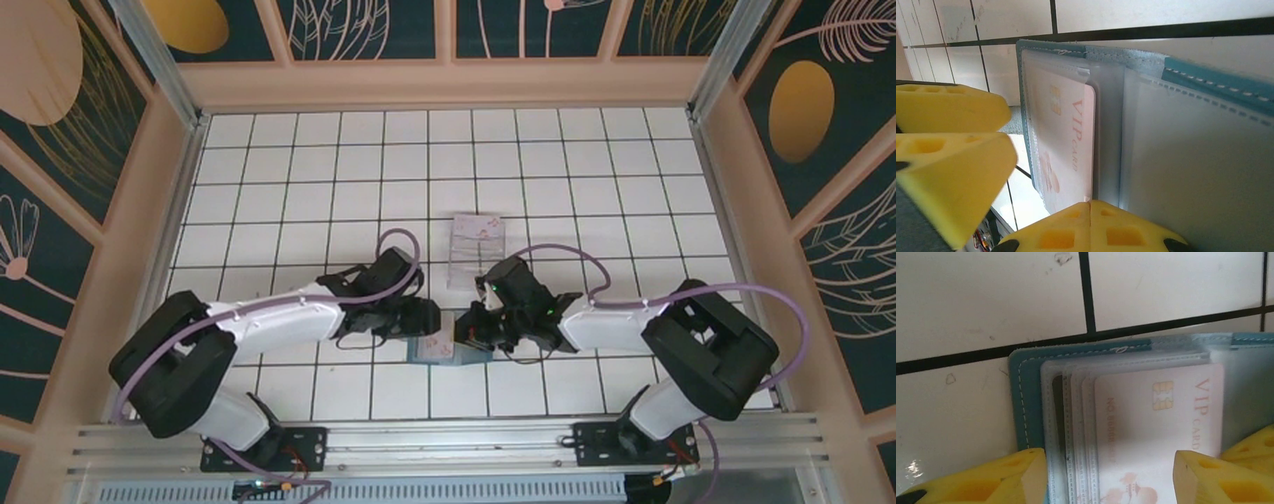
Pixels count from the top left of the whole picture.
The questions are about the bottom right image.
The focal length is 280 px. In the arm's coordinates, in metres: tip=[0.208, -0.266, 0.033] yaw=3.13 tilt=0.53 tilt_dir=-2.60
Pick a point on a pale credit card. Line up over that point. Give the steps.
Pale credit card: at (1156, 430)
Going straight down, the gripper lands at: (1096, 447)
Offset right in the picture ~ 0.025 m
Offset up in the picture ~ 0.003 m
Picture right, in the arm's axes = (cos(yaw), sin(yaw)) = (cos(3.13), sin(3.13)) = (-1.000, 0.012)
Picture up, in the arm's axes = (-sin(yaw), cos(yaw)) = (-0.012, -1.000)
Move = offset right * picture right + offset up * picture up = 0.025 * (-1.000, 0.012) + 0.003 * (-0.012, -1.000) = (-0.025, -0.003) m
New position = tip + move = (0.208, -0.266) + (-0.025, -0.003) = (0.183, -0.269) m
Length of the move = sqrt((-0.025)**2 + (-0.003)**2) = 0.025 m
Lined up to begin with (within 0.02 m)? 0.025 >= 0.02, so no
